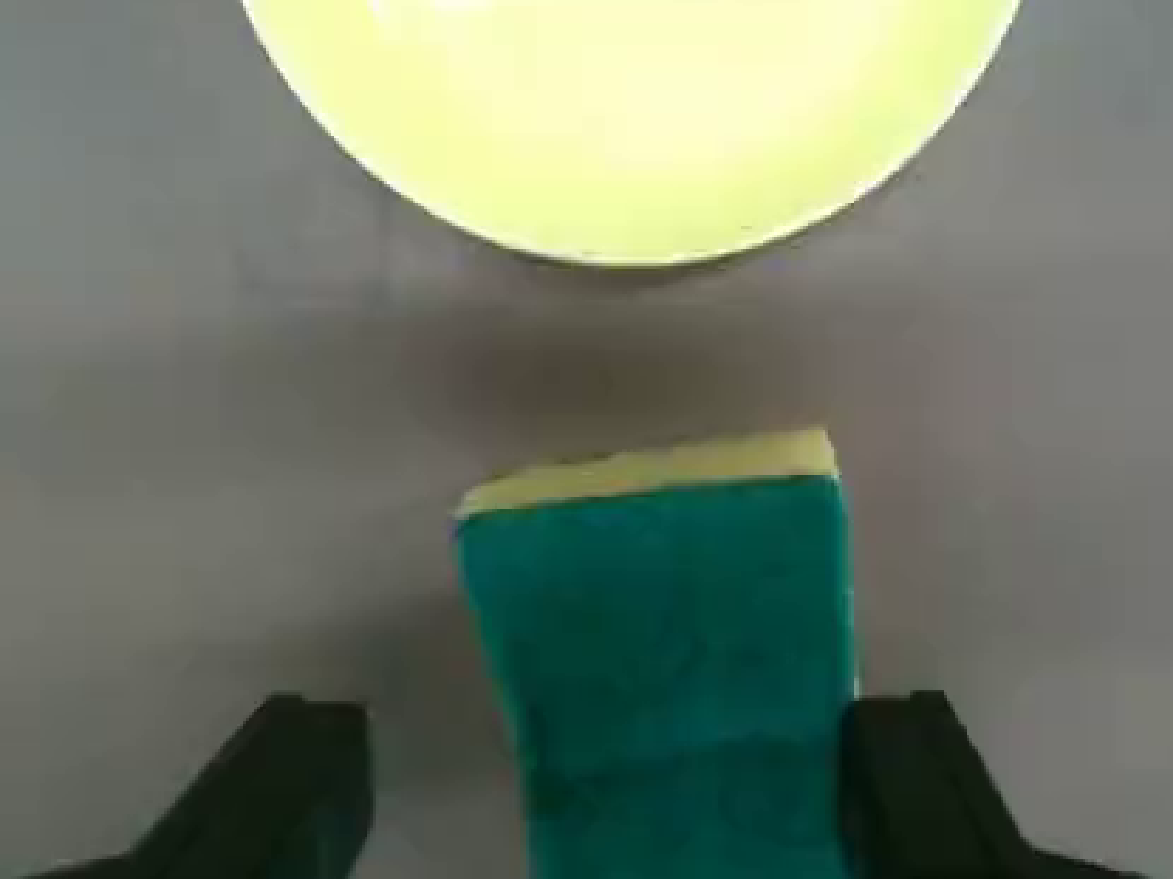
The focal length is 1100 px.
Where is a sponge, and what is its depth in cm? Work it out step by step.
Position in the image: (657, 589)
Endpoints: (519, 745), (851, 690)
Apparent span = sqrt((851 - 519)^2 + (745 - 690)^2) = 337 px
Physical span: about 6.0 cm
Distance = focal length * physical span / apparent span = 1100 * 6.0 / 337 = 19.6 cm
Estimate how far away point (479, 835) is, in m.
0.232
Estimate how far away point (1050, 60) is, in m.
0.202
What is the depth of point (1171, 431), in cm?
21.6
